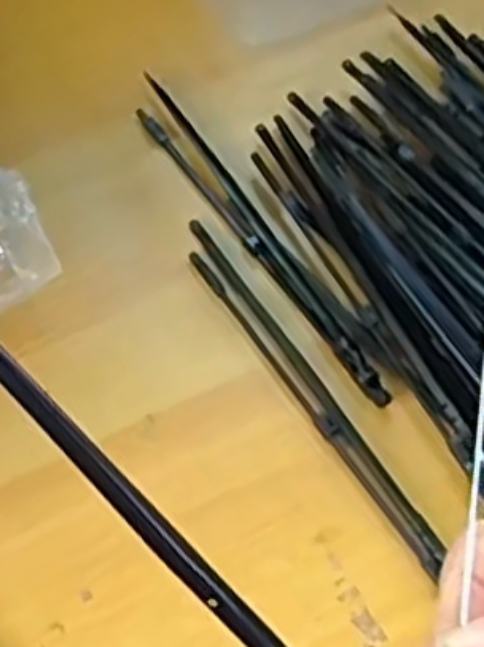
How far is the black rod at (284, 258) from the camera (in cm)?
40.6
